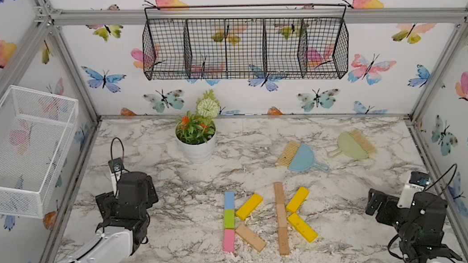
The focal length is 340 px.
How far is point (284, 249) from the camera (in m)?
0.907
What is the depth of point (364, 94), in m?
1.185
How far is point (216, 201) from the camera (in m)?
1.015
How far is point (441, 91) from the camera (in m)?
1.136
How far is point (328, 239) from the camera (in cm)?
93.8
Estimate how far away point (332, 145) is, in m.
1.151
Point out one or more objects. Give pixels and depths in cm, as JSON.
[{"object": "white pot with plant", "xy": [195, 131], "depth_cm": 97.5}]
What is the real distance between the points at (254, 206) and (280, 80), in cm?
45.5
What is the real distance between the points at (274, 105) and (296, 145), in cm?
19.1
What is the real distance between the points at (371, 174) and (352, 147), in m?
0.115
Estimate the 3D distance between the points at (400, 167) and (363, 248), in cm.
32.9
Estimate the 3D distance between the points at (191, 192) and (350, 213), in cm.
48.0
